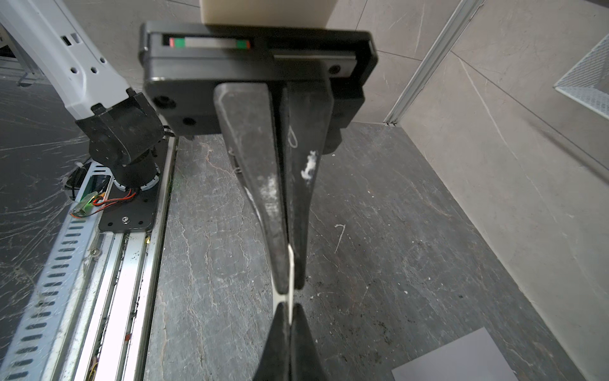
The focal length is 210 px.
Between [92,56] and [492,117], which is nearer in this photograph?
[92,56]

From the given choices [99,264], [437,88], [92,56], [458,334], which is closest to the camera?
[92,56]

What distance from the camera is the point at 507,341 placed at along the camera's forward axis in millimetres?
384

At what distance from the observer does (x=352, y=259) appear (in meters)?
0.403

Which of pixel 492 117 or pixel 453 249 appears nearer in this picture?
pixel 453 249

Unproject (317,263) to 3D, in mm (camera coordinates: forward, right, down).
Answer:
(380, 46, 122)

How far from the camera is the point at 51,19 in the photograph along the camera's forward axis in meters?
0.226

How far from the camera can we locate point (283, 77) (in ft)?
0.307

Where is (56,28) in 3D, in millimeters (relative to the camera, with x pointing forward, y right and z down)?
(229, -252, -163)

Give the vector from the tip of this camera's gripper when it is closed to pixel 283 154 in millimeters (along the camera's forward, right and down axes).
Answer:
(8, -3, -67)

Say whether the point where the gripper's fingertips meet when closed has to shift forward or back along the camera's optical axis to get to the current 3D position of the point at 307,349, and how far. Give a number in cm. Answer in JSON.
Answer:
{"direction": "back", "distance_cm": 2.9}

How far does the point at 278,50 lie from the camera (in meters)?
0.097

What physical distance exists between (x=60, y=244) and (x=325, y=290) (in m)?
0.395

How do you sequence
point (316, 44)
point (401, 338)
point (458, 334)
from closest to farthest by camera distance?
point (316, 44)
point (401, 338)
point (458, 334)

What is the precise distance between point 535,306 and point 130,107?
2.720ft

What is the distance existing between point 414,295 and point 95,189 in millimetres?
586

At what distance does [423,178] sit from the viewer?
0.611m

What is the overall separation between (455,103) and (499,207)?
29.3cm

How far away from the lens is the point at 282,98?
0.099 m

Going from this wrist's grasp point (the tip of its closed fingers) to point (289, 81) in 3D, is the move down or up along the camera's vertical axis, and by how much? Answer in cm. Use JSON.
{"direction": "up", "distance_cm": 9.6}

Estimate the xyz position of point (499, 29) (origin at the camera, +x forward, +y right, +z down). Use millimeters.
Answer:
(526, 513, -371)

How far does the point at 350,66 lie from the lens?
0.357 ft

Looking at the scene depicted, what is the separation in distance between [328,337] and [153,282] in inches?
10.46

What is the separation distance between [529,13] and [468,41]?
121 millimetres

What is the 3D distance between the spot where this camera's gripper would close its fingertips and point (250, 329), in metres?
0.250

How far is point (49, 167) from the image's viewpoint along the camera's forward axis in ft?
1.184
